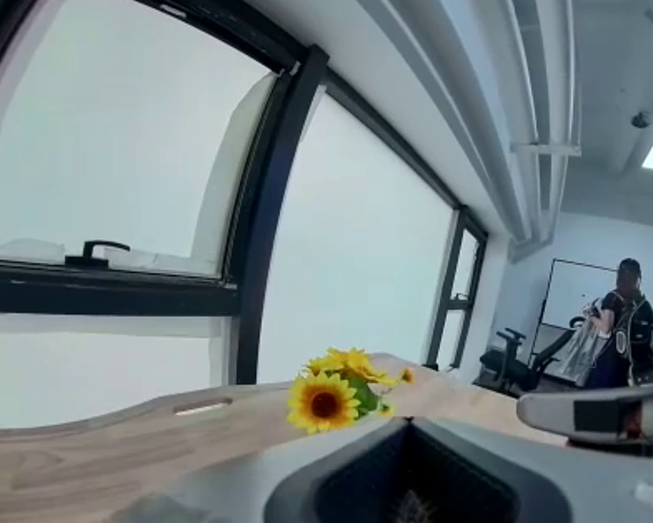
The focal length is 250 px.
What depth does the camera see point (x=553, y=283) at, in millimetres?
~2282 mm
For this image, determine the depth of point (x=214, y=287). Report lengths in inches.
~29.7 in
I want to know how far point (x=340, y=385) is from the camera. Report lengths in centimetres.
~32.4 cm
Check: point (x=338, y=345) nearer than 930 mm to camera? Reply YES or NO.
NO
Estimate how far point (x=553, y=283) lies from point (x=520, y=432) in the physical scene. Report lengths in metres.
~3.023 m
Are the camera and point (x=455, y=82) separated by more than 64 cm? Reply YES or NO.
YES
